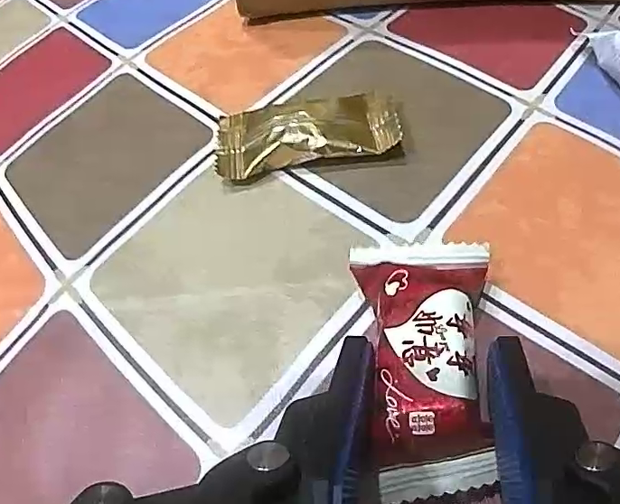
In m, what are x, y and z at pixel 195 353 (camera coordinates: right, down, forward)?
(-0.031, 0.027, 0.143)

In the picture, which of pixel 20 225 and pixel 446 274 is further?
pixel 20 225

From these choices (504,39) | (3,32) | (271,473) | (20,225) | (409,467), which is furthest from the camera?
(3,32)

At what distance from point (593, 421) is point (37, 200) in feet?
0.615

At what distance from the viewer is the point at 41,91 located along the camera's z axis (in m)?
0.221

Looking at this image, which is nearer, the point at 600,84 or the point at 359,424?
the point at 359,424

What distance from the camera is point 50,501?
4.89 inches

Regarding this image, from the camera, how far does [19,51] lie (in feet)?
0.806

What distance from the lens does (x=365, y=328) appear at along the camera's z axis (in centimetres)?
14.1

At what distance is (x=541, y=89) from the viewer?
0.599 ft

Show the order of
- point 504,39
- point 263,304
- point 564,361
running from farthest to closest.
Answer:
point 504,39 > point 263,304 > point 564,361

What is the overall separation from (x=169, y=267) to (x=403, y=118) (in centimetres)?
9.0

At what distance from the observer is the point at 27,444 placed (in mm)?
133

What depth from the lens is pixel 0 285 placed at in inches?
6.47

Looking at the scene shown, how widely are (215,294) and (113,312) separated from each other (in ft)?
0.104

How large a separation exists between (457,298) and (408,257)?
1.6 centimetres

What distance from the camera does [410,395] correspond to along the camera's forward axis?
0.348ft

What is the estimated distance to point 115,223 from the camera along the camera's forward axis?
0.171 metres

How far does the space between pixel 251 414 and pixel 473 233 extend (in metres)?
0.078

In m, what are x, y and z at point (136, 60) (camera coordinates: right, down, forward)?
(-0.078, -0.079, 0.222)

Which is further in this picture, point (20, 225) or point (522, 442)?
point (20, 225)

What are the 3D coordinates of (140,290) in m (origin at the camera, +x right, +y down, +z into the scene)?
(-0.050, 0.011, 0.156)

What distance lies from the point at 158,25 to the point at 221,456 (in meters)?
0.192
